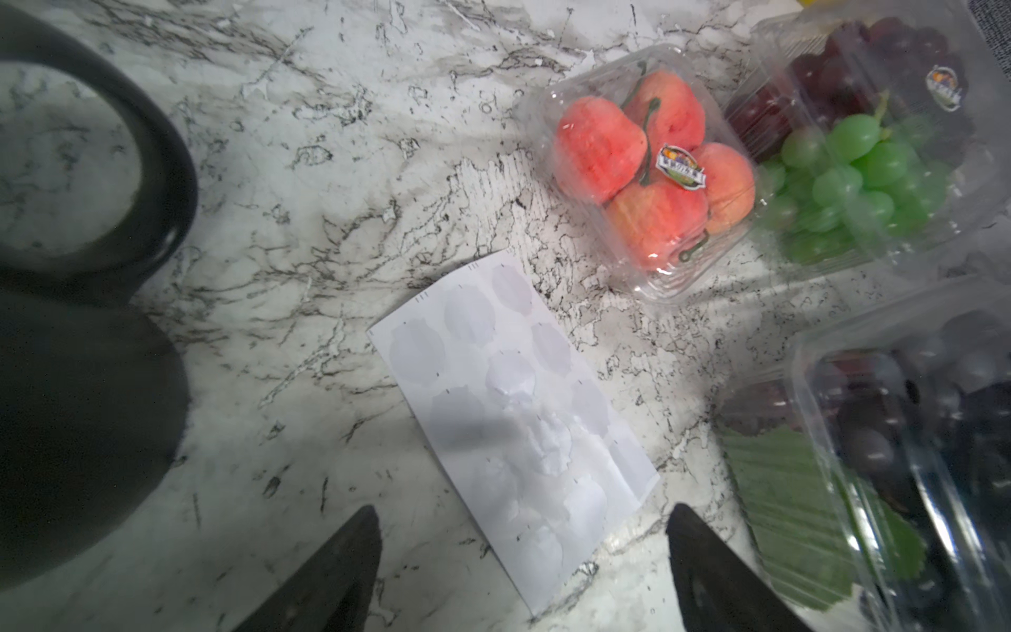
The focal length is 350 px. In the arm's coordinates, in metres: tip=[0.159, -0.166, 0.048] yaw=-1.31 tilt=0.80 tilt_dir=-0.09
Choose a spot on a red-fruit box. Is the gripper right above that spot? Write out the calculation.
Red-fruit box: pixel (633, 139)
Where the gripper would land: (483, 495)
Offset right in the picture ≈ 0.051 m
Offset up in the picture ≈ 0.130 m
Picture right, in the arm's axes = (cos(yaw), sin(yaw)) = (cos(-1.31), sin(-1.31)) = (0.258, -0.966)
Picture up, in the arm's axes = (-sin(yaw), cos(yaw)) = (0.966, 0.258)
Move = offset right × picture right + offset up × picture up = 0.051 × (0.258, -0.966) + 0.130 × (0.966, 0.258) = (0.139, -0.016) m
Target = tip + move = (0.159, -0.166) + (0.139, -0.016) = (0.298, -0.182) m
Distance to move = √(0.139² + (-0.016)²) = 0.140 m
Lined up (within 0.02 m)? 0.140 ≥ 0.02, so no
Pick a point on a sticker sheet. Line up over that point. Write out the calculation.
Sticker sheet: pixel (549, 468)
Where the gripper would land: (483, 495)
Offset right in the picture ≈ 0.027 m
Offset up in the picture ≈ 0.008 m
Picture right, in the arm's axes = (cos(yaw), sin(yaw)) = (cos(-1.31), sin(-1.31)) = (0.258, -0.966)
Picture up, in the arm's axes = (-sin(yaw), cos(yaw)) = (0.966, 0.258)
Move = offset right × picture right + offset up × picture up = 0.027 × (0.258, -0.966) + 0.008 × (0.966, 0.258) = (0.015, -0.024) m
Target = tip + move = (0.159, -0.166) + (0.015, -0.024) = (0.174, -0.190) m
Distance to move = √(0.015² + (-0.024)²) = 0.028 m
Already lined up (within 0.02 m)? 0.028 ≥ 0.02, so no
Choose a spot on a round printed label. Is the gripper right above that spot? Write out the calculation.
Round printed label: pixel (675, 161)
Where the gripper would land: (483, 495)
Offset right in the picture ≈ 0.070 m
Offset up in the picture ≈ 0.123 m
Picture right, in the arm's axes = (cos(yaw), sin(yaw)) = (cos(-1.31), sin(-1.31)) = (0.258, -0.966)
Picture up, in the arm's axes = (-sin(yaw), cos(yaw)) = (0.966, 0.258)
Move = offset right × picture right + offset up × picture up = 0.070 × (0.258, -0.966) + 0.123 × (0.966, 0.258) = (0.137, -0.036) m
Target = tip + move = (0.159, -0.166) + (0.137, -0.036) = (0.296, -0.202) m
Distance to move = √(0.137² + (-0.036)²) = 0.142 m
Lined up (within 0.02 m)? 0.142 ≥ 0.02, so no
